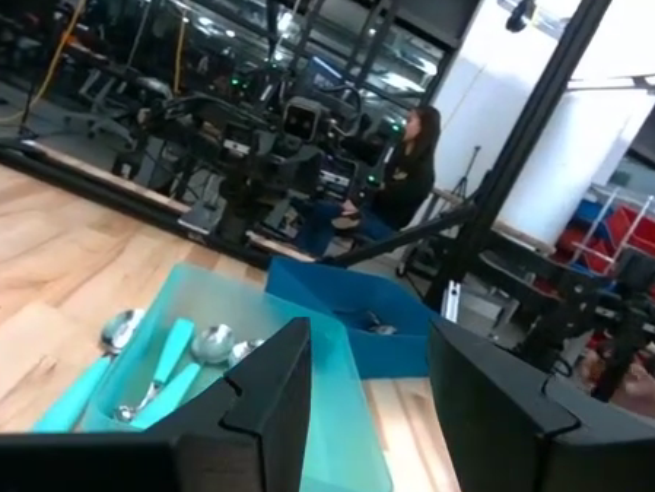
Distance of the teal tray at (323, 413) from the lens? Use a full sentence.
The range from the camera to the teal tray at (323, 413) is 17.3in.
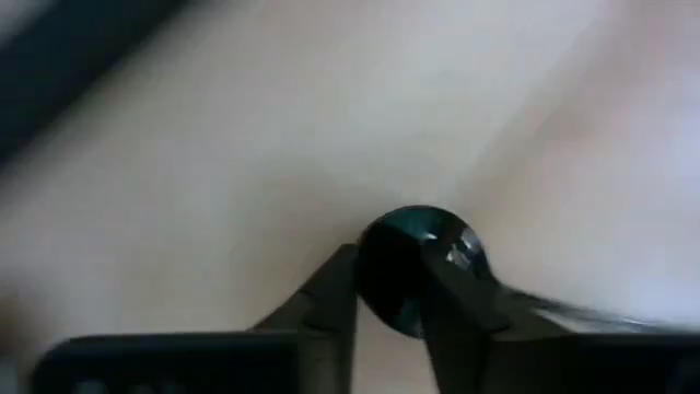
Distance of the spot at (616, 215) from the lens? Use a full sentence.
The range from the camera to the spot at (616, 215) is 4.0in.
